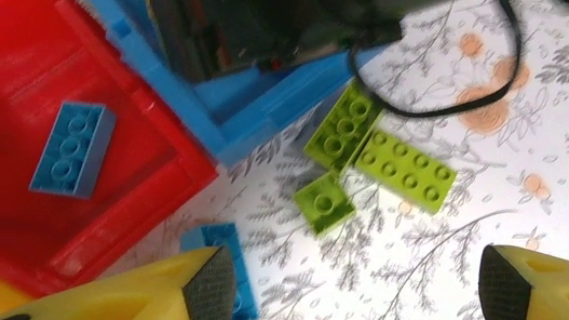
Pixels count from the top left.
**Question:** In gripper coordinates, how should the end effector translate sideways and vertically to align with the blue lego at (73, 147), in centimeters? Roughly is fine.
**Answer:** 20 centimeters to the left, 8 centimeters down

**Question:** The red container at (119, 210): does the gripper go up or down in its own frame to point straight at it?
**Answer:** down

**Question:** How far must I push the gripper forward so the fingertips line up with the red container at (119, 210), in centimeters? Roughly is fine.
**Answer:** approx. 13 centimeters

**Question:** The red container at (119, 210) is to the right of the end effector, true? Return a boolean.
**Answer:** false

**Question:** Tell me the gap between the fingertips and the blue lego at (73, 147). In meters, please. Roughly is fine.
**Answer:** approx. 0.28 meters

